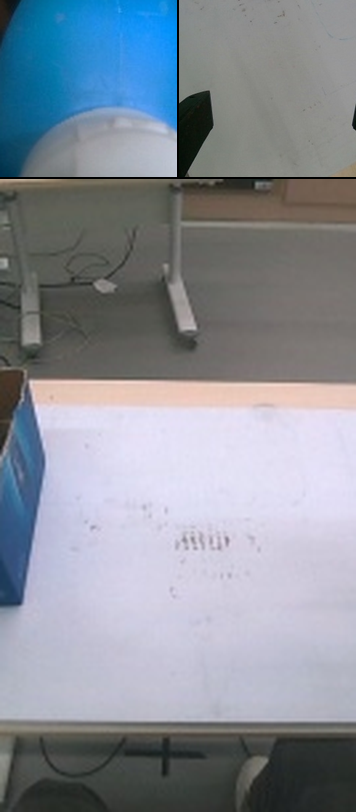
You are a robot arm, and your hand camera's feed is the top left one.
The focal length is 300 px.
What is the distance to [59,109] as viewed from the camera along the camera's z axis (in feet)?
0.225

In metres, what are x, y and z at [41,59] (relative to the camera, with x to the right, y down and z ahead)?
(-0.011, -0.007, 0.071)

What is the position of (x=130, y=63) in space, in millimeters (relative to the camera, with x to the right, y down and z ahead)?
(9, -6, 70)

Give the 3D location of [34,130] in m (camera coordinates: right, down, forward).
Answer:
(-0.013, 0.010, 0.070)

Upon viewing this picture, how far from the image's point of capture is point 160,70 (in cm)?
7.3

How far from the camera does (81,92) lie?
6.9 cm

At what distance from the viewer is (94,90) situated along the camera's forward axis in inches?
2.71

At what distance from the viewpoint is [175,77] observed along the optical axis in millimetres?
74

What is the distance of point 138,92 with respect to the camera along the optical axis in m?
0.071

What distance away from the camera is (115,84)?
6.9cm

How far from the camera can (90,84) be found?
0.069m

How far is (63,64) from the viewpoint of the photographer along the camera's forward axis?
69 millimetres
